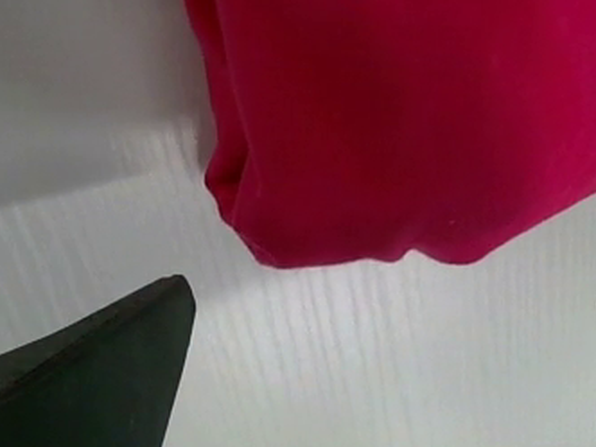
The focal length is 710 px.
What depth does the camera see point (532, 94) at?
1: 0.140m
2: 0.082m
1
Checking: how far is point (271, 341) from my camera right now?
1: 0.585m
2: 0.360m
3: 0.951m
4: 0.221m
4
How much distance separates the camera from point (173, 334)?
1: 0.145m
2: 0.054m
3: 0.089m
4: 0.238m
1
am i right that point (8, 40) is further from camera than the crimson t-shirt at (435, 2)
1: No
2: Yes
2
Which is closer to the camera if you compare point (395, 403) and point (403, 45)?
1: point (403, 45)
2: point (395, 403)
1
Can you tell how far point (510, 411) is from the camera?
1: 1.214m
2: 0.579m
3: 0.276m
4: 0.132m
3
